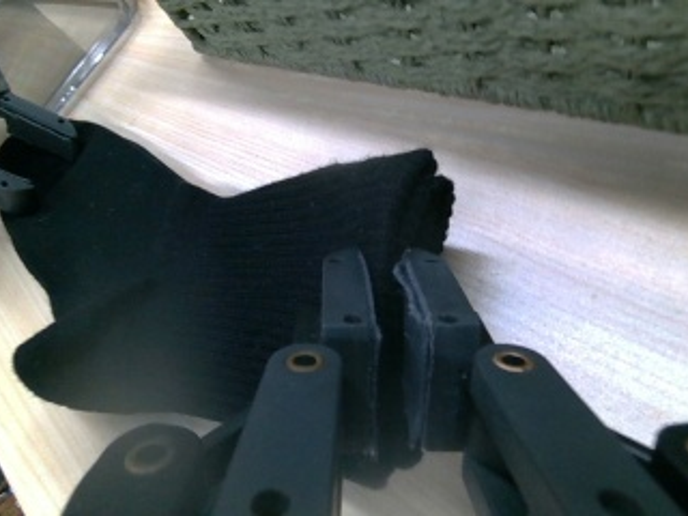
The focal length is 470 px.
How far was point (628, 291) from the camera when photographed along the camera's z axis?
115 millimetres

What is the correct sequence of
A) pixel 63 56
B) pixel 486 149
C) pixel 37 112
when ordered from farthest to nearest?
pixel 63 56 > pixel 37 112 > pixel 486 149

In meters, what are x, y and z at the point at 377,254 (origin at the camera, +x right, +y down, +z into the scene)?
(0.007, -0.001, 0.103)

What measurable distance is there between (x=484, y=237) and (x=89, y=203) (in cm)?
18.0

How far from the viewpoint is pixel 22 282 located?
228mm

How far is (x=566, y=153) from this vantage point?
137 mm

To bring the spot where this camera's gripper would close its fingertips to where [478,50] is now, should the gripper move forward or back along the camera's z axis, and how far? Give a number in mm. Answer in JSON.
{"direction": "forward", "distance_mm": 27}

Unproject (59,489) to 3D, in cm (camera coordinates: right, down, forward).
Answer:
(-10.1, 8.2, 16.3)

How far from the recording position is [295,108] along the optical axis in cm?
19.7

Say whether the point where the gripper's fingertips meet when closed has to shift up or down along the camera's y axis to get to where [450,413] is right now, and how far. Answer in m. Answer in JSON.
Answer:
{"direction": "down", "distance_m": 0.017}

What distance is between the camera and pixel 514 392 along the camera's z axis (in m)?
0.062

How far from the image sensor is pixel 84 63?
0.297 m

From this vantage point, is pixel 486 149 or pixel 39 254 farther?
pixel 39 254

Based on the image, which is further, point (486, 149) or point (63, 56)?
point (63, 56)

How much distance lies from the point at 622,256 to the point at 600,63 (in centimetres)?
5.0

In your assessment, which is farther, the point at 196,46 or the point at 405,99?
the point at 196,46

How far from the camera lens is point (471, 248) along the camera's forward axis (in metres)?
0.137

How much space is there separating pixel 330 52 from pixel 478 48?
0.065 metres

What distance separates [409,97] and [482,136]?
0.035 meters

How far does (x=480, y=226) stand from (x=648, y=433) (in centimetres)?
6.5

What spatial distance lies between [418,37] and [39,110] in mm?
204

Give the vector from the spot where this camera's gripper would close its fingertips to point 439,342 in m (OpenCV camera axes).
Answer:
(0.007, 0.005, -0.040)

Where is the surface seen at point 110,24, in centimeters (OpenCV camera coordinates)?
(-16.2, -16.2, 31.9)

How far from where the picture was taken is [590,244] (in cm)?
12.3

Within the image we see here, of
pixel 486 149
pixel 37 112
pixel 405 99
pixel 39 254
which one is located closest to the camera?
pixel 486 149

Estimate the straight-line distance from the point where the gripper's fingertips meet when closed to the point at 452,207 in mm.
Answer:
48

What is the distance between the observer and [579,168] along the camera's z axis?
13.3 cm
